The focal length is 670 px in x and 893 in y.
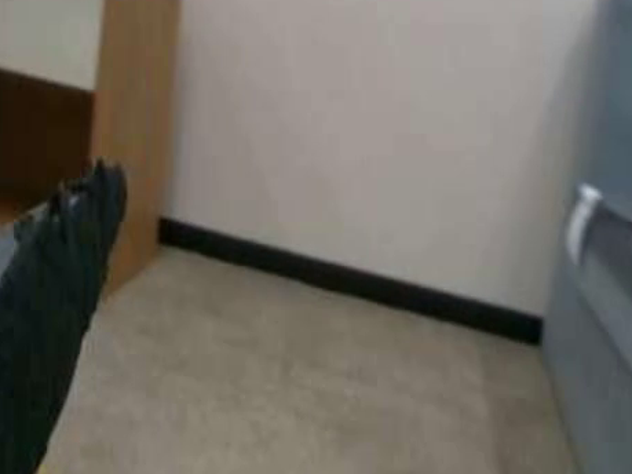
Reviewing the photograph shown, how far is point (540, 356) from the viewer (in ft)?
4.46

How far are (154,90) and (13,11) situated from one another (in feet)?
0.94

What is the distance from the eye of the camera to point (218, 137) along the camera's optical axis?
4.810 ft

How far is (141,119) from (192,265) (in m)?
0.29

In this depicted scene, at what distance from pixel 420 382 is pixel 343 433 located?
0.24 meters

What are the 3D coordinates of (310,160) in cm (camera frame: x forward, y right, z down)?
(144.5, -1.0, -12.4)

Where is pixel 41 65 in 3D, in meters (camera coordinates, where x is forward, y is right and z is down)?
(1.086, -0.439, -0.208)

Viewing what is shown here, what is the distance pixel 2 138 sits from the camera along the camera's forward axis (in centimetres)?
144.1

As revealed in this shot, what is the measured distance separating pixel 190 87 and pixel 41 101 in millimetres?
307

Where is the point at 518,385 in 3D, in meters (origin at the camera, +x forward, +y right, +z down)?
(1.228, 0.374, 0.204)

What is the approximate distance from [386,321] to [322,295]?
0.14 m

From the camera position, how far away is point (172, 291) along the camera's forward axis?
1297mm

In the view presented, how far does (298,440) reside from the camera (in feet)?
3.08

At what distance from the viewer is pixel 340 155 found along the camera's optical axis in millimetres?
1435

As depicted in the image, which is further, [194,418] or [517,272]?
[517,272]

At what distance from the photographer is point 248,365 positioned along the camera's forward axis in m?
1.10

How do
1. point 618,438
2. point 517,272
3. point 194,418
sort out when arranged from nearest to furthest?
1. point 618,438
2. point 194,418
3. point 517,272

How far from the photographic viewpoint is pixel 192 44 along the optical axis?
145.0 cm

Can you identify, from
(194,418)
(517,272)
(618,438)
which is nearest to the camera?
(618,438)

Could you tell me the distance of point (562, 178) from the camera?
1.38 metres

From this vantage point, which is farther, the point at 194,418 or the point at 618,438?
the point at 194,418

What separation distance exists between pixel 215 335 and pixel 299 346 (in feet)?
0.49
